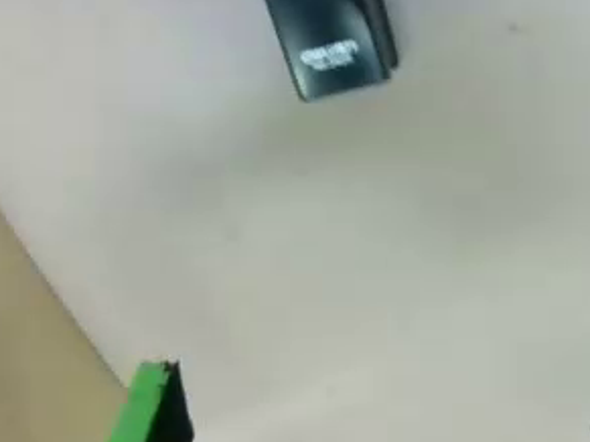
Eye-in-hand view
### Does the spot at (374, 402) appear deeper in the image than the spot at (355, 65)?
Yes

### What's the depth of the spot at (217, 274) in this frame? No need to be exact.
28 cm

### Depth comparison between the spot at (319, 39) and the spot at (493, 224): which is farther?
The spot at (493, 224)

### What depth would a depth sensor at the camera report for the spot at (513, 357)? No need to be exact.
28 cm

